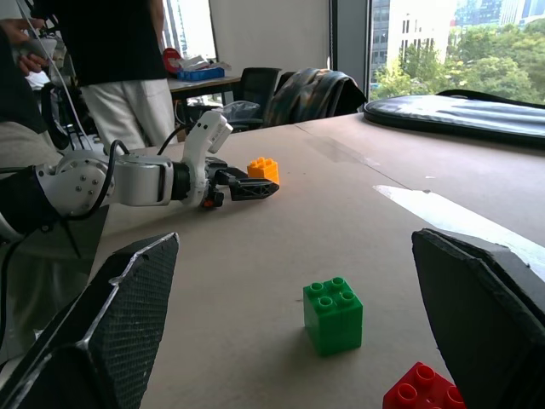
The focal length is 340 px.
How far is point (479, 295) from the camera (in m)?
0.068
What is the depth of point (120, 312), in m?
0.066
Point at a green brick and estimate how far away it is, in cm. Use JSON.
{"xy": [334, 310], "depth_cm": 21.7}
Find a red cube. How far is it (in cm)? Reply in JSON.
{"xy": [422, 389], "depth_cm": 16.4}
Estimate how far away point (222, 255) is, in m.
0.345
